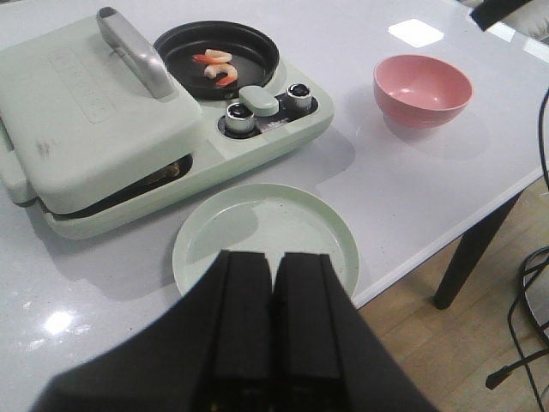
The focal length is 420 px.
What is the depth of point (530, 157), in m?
0.57
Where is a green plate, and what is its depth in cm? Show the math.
Pixel: (269, 219)
Endpoints: (176, 239), (353, 240)
Span in pixels = √((353 - 176)² + (240 - 239)²) = 177 px
Real span ≈ 18.3 cm
Depth = focal length × real span / span in pixels = 420 × 18.3 / 177 = 43.4 cm
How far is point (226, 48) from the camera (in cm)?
61.3
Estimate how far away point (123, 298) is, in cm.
40.2
